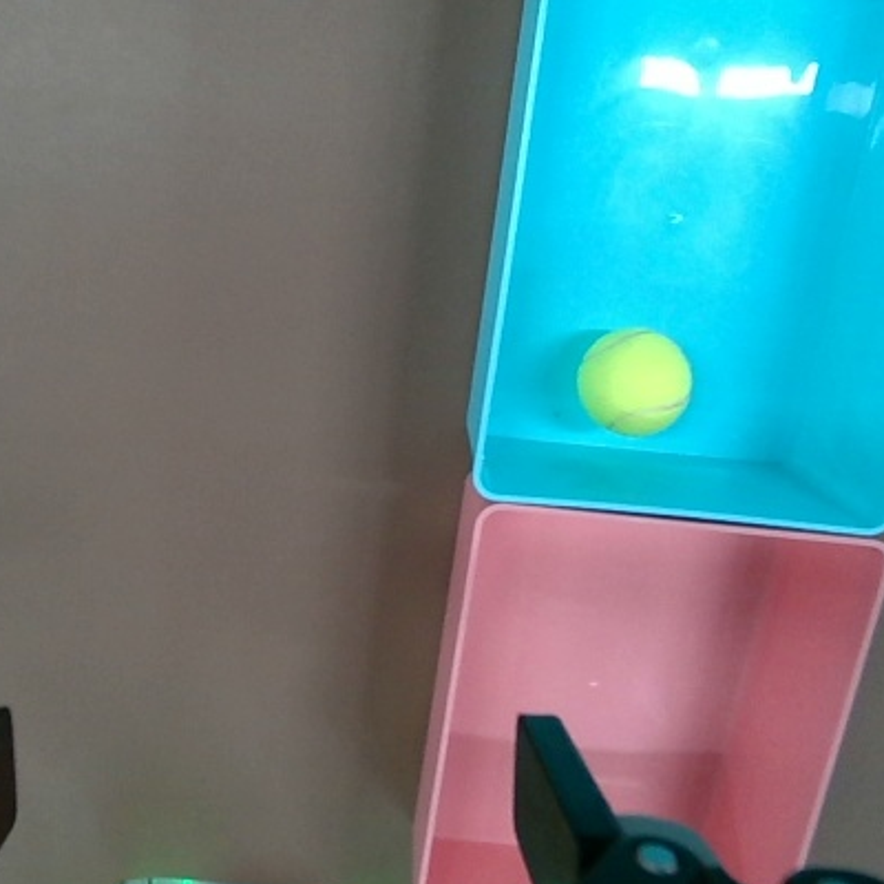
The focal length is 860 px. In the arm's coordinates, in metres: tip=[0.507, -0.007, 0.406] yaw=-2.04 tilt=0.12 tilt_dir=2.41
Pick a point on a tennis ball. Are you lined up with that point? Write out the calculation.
Tennis ball: at (635, 374)
Spot straight below the gripper: (324, 370)
Offset right in the image ≈ 0.182 m
Offset up in the image ≈ 0.007 m
Image right, in the arm's axes = (cos(yaw), sin(yaw)) = (cos(-2.04), sin(-2.04)) = (-0.452, -0.892)
Image up, in the arm's axes = (-sin(yaw), cos(yaw)) = (0.892, -0.452)
Move = offset right × image right + offset up × image up = 0.182 × (-0.452, -0.892) + 0.007 × (0.892, -0.452) = (-0.076, -0.166) m
Target = tip + move = (0.507, -0.007) + (-0.076, -0.166) = (0.431, -0.173) m
Distance to move = √((-0.076)² + (-0.166)²) = 0.183 m
Lined up (within 0.02 m)? 0.183 ≥ 0.02, so no
